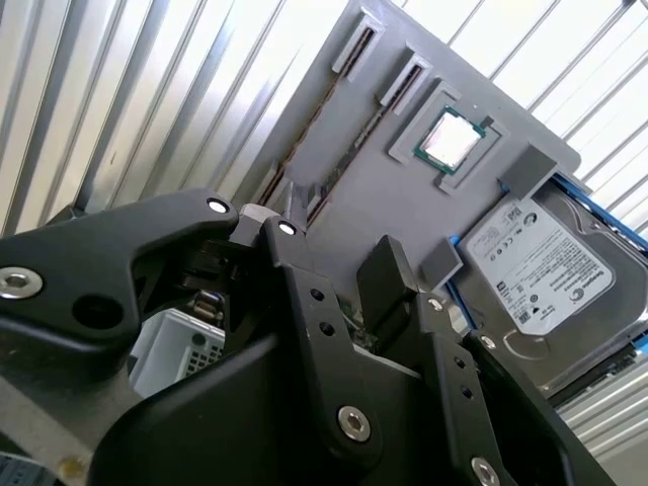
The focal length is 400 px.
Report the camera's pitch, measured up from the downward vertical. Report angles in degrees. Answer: 31°.
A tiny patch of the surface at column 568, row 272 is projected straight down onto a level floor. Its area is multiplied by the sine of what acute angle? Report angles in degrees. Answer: 7°.
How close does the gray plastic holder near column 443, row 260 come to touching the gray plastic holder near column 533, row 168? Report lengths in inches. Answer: 2.3 in.
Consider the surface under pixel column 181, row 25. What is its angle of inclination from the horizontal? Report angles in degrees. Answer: 0°.
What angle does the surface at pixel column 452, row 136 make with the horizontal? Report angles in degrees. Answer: 3°.
